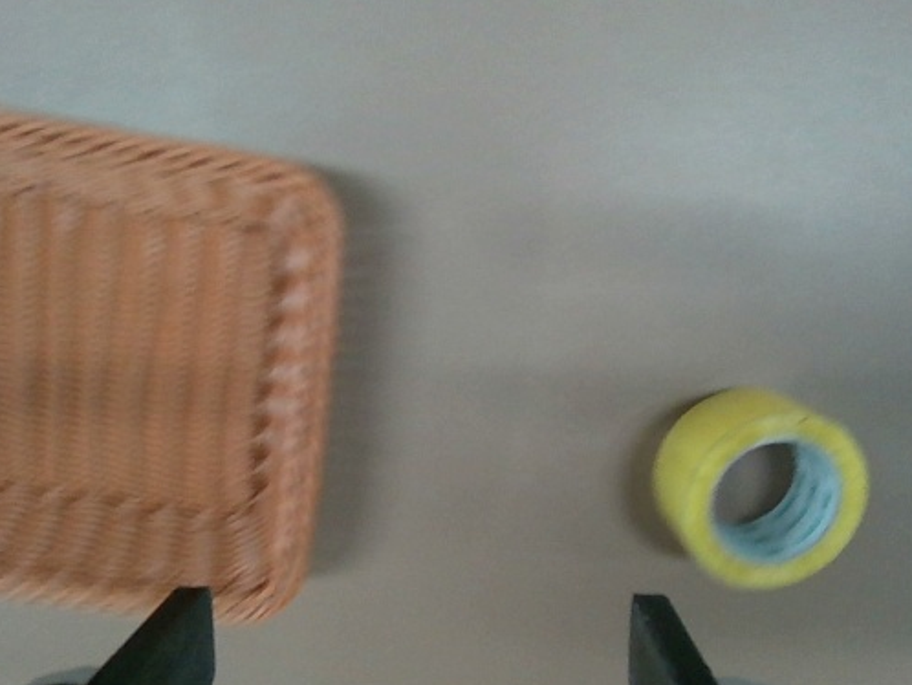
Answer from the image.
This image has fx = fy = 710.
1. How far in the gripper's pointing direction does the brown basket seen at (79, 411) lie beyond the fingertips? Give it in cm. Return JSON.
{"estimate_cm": 24.3}
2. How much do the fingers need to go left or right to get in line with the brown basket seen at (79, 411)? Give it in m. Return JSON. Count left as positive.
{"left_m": 0.213}
